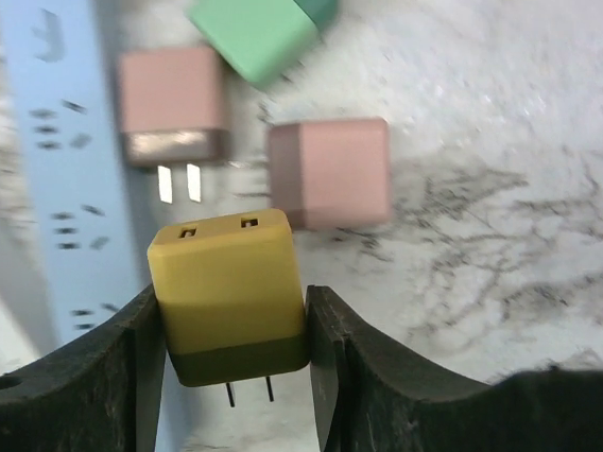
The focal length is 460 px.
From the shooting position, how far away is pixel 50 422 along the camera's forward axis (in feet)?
0.180

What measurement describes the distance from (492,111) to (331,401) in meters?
0.143

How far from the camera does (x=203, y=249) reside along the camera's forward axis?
118 mm

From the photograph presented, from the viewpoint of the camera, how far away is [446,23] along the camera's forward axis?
0.622ft

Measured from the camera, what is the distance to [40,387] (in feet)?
0.215

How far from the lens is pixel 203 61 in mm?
174

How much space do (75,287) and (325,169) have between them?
0.115 meters

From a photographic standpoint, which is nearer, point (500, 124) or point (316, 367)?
point (316, 367)

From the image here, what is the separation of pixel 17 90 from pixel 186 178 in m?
0.077

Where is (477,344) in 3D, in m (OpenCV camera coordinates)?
(0.076, 0.051, 0.205)

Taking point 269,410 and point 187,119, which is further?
point 269,410

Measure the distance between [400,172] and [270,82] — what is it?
66 mm

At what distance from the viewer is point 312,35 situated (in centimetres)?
17.5

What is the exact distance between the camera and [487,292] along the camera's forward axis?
202mm

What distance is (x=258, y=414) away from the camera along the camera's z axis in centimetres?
21.8

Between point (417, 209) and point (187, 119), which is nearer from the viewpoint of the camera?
point (187, 119)

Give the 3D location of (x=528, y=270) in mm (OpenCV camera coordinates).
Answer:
(94, 18, 199)
